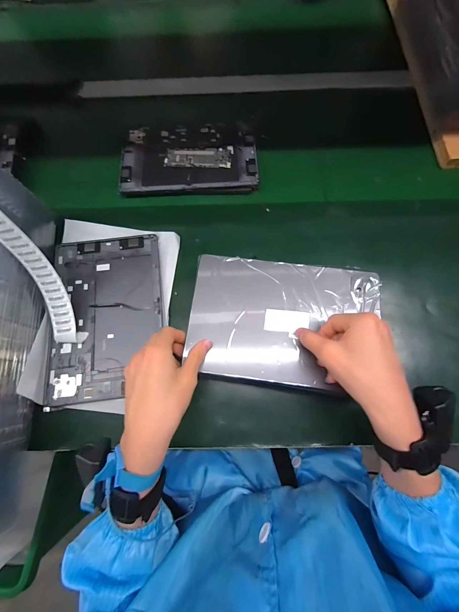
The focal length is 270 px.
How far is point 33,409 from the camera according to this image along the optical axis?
1.160 ft

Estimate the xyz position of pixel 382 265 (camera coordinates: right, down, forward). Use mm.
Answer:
(254, -67, 442)

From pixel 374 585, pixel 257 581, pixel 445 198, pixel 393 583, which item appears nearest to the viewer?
pixel 374 585

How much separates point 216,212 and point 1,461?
1.492 ft

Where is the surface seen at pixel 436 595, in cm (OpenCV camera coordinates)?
(19.4, 27.1, 24.9)

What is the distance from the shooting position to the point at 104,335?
0.401m

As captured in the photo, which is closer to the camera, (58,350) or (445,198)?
(58,350)

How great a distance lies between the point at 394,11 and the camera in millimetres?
609

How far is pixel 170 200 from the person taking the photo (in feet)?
1.550

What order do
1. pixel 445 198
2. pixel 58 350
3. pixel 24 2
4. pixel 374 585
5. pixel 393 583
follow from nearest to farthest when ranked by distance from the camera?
pixel 374 585, pixel 393 583, pixel 58 350, pixel 445 198, pixel 24 2

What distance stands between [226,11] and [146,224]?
3.306 ft

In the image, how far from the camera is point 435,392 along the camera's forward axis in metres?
0.284

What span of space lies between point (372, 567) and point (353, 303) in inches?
10.54

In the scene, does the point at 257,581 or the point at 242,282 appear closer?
the point at 257,581

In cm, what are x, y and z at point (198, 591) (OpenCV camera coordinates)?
(-3.0, 27.9, 26.1)

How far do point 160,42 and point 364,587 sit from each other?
153.3 centimetres

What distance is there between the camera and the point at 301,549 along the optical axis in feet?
0.823

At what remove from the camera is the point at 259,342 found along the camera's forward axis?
0.352 m

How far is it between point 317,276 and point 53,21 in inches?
43.94

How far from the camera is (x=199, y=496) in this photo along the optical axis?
1.390 feet

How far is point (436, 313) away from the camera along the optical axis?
0.401m

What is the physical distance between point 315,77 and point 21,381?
818 mm

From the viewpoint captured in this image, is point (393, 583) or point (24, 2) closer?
point (393, 583)
